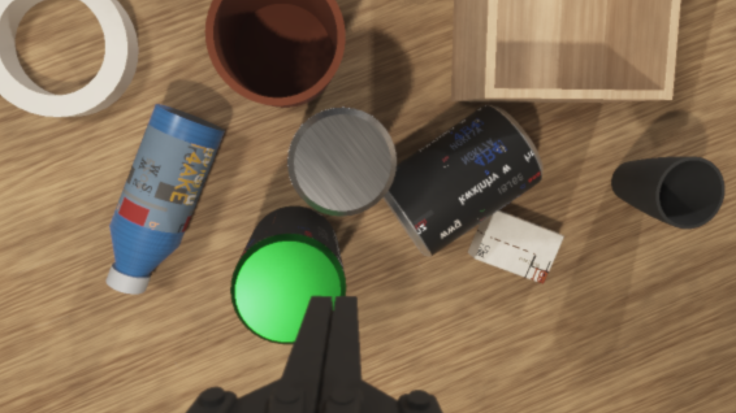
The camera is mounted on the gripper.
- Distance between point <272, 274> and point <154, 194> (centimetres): 11.3
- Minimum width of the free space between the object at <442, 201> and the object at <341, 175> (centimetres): 0.5
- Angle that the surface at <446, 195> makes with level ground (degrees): 8
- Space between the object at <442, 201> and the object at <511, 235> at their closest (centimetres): 0.9
